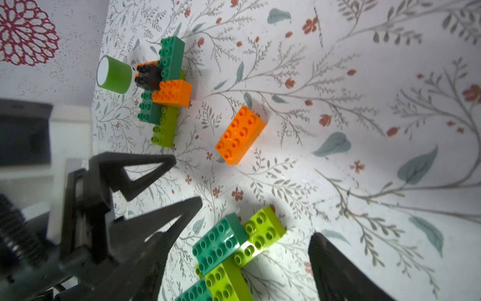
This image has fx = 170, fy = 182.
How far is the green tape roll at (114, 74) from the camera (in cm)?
32.9
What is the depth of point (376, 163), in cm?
14.7
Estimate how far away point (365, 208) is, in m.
0.149
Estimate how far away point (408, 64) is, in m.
0.141
